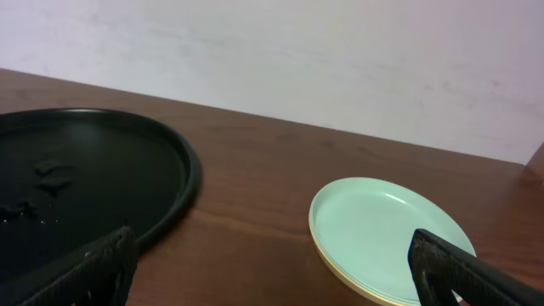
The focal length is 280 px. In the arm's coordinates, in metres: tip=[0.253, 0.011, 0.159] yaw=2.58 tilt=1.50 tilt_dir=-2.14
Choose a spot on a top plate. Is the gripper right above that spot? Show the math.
Top plate: pixel (369, 212)
Where the gripper would land: below the image
Offset right in the image ~ 0.152 m
Offset up in the image ~ 0.224 m
Image right, in the arm's axes = (cos(yaw), sin(yaw)) = (cos(2.58), sin(2.58)) = (-0.846, 0.533)
Image up, in the arm's axes = (-sin(yaw), cos(yaw)) = (-0.533, -0.846)
Move = offset right * image right + offset up * image up = 0.152 * (-0.846, 0.533) + 0.224 * (-0.533, -0.846) = (-0.248, -0.108) m
Target = tip + move = (0.253, 0.011) + (-0.248, -0.108) = (0.005, -0.097) m
Distance to move = sqrt((-0.248)**2 + (-0.108)**2) = 0.270 m
Lined up (within 0.02 m)? 0.270 >= 0.02, so no
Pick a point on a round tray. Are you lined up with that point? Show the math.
Round tray: pixel (100, 167)
Where the gripper would land: below the image
Offset right in the image ~ -0.222 m
Offset up in the image ~ 0.256 m
Image right, in the arm's axes = (cos(yaw), sin(yaw)) = (cos(2.58), sin(2.58)) = (-0.846, 0.533)
Image up, in the arm's axes = (-sin(yaw), cos(yaw)) = (-0.533, -0.846)
Move = offset right * image right + offset up * image up = -0.222 * (-0.846, 0.533) + 0.256 * (-0.533, -0.846) = (0.051, -0.335) m
Target = tip + move = (0.253, 0.011) + (0.051, -0.335) = (0.304, -0.324) m
Distance to move = sqrt(0.051**2 + (-0.335)**2) = 0.339 m
Lined up (within 0.02 m)? 0.339 >= 0.02, so no
